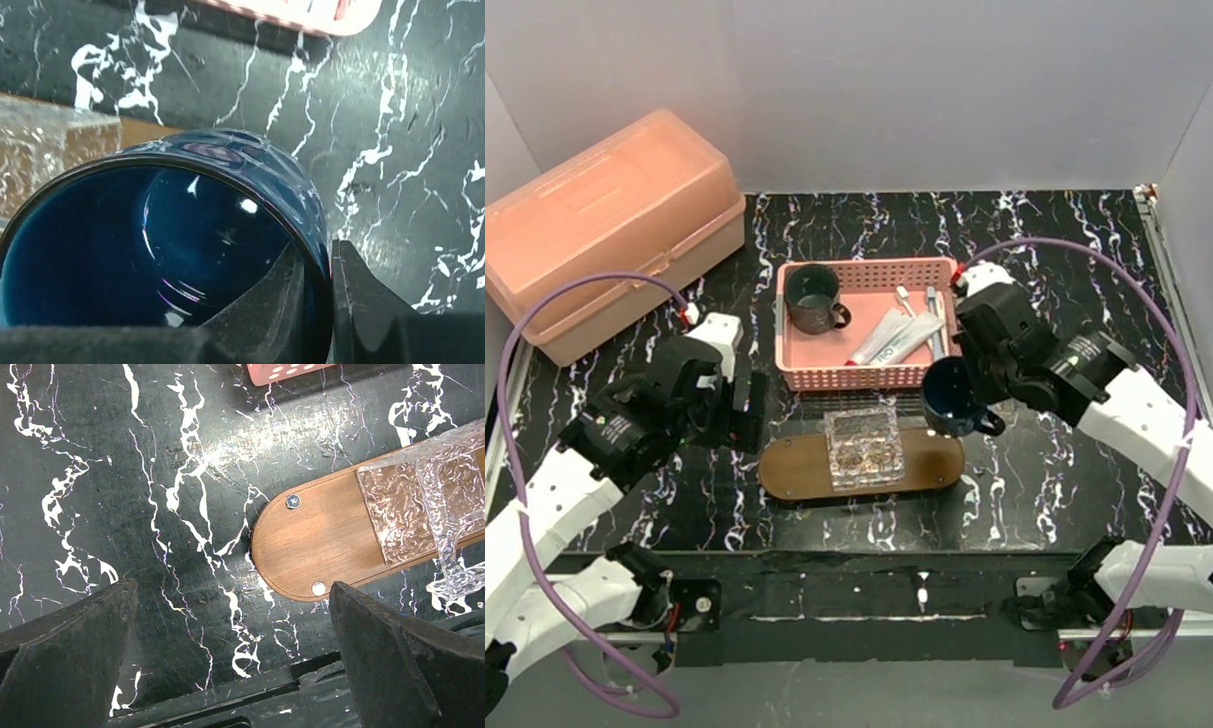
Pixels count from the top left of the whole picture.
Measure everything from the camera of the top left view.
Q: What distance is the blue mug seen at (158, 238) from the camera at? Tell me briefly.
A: 7.3 inches or so.
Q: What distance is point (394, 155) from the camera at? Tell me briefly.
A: 12.6 inches or so.
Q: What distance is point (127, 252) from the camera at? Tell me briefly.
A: 6.9 inches or so.
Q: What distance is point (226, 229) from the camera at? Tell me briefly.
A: 7.4 inches or so.
